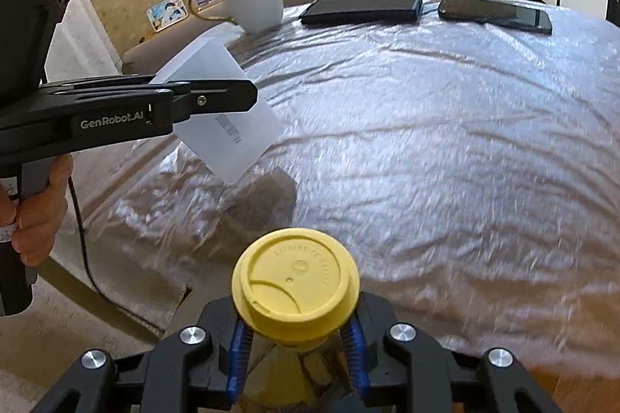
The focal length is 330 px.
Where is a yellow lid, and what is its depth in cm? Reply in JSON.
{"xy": [296, 284], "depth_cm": 8.3}
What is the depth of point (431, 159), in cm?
19.9
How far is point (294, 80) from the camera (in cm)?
30.9
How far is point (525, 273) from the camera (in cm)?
13.4
